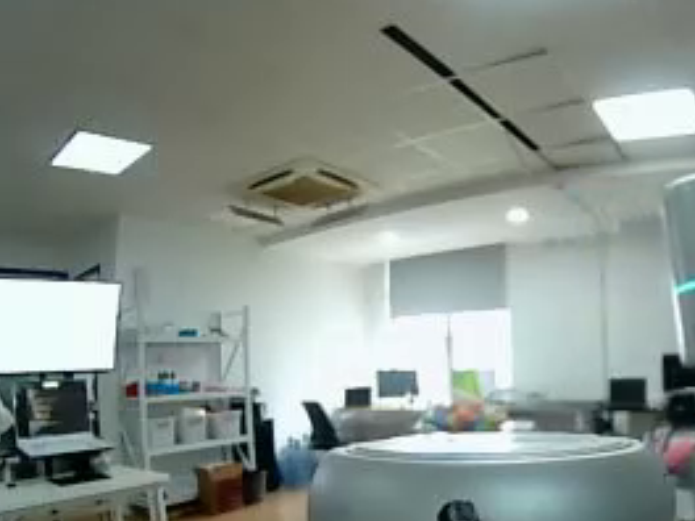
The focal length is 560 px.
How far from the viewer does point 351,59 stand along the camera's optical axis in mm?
2783

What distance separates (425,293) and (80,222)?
3521 millimetres

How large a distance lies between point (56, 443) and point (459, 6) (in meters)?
2.389

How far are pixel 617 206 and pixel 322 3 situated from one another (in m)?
3.259

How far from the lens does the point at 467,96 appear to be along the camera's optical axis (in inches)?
122.79

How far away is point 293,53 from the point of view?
8.926ft

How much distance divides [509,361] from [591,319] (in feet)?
2.849

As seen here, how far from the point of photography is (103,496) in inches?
62.26

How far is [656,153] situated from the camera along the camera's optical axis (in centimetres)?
355.9

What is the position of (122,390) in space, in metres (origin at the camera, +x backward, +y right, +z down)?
(-4.537, -2.014, 0.983)

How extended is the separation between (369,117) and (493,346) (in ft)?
8.853

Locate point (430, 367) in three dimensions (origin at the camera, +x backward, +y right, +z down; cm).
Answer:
(-542.9, 82.1, 106.0)

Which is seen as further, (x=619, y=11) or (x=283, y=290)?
(x=283, y=290)

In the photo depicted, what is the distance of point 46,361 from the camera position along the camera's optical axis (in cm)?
195.6

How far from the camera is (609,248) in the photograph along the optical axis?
15.246 ft

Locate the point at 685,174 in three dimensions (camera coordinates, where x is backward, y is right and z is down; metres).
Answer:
(-3.602, 2.422, -0.771)

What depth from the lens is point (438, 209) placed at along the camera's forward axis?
189.84 inches

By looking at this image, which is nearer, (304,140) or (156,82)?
(156,82)

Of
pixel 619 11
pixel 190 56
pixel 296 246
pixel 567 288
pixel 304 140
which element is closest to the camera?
pixel 619 11

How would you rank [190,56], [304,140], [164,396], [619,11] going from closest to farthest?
1. [619,11]
2. [190,56]
3. [304,140]
4. [164,396]

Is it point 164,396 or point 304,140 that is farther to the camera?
point 164,396

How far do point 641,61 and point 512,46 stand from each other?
68.7 cm

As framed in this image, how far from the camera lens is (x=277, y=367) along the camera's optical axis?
5.590 m
